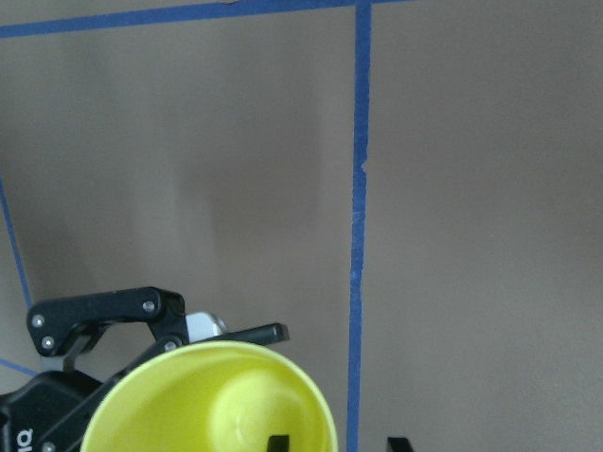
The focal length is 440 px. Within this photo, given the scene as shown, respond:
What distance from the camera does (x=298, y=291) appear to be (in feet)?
1.14

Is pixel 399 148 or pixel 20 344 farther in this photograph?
pixel 20 344

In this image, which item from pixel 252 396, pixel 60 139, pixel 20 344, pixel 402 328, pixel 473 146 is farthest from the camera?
pixel 20 344

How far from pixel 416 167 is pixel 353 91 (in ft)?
0.21

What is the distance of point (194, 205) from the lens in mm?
362

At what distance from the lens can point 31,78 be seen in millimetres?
394

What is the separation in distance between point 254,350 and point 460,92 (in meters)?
0.20

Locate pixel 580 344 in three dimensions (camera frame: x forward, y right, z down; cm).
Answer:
(27.1, 17.4, 7.4)

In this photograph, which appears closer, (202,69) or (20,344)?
(202,69)

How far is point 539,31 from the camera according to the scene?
232 millimetres

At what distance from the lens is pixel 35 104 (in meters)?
0.40

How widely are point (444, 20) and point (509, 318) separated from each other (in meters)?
0.19

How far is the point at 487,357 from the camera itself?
29.9cm

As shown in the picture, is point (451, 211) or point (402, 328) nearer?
point (451, 211)

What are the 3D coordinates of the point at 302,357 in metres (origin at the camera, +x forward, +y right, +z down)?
(0.365, 0.001, 0.110)

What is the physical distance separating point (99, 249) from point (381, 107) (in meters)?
0.31

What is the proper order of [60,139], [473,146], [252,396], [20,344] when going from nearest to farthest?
1. [252,396]
2. [473,146]
3. [60,139]
4. [20,344]

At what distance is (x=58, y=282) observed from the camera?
18.53 inches

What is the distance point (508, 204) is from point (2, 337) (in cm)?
60.5

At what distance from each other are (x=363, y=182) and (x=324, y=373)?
0.545 feet

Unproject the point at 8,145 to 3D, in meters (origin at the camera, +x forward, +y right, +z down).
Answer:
(0.435, -0.293, -0.081)

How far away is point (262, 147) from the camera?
32.0 cm

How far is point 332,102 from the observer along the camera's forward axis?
28.8 cm
